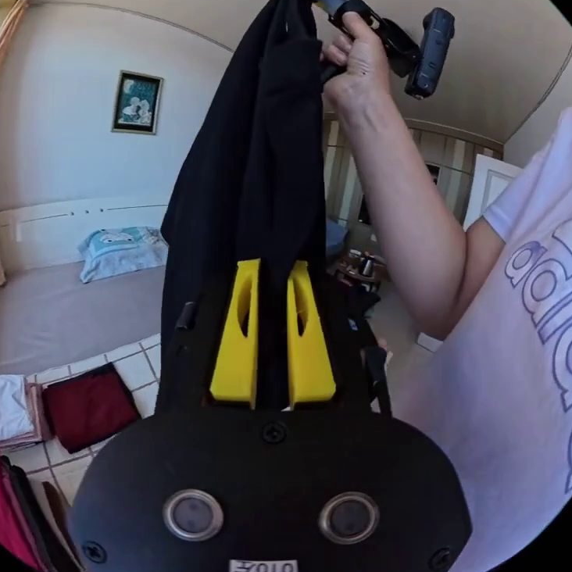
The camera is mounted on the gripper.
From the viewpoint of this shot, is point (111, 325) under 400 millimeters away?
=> no
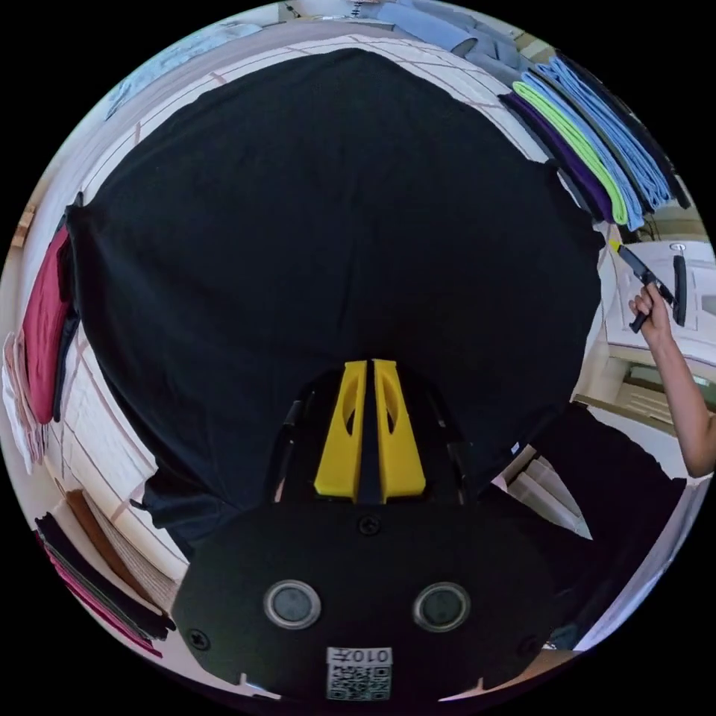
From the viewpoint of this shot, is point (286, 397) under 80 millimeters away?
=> no
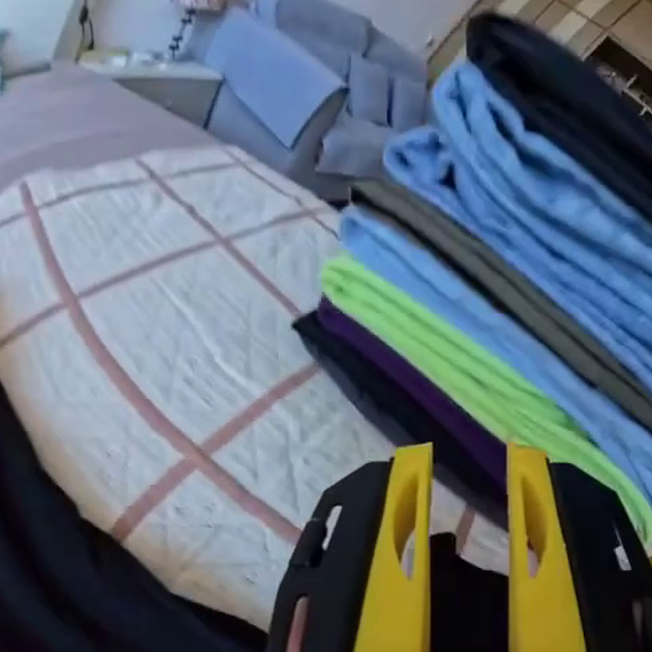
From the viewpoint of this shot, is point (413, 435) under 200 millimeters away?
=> no
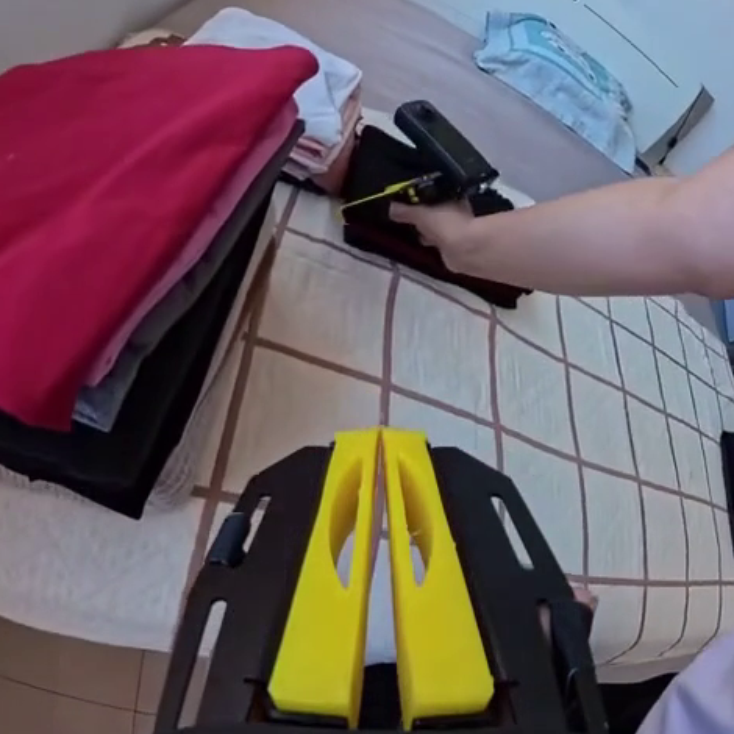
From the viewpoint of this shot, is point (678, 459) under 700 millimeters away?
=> no
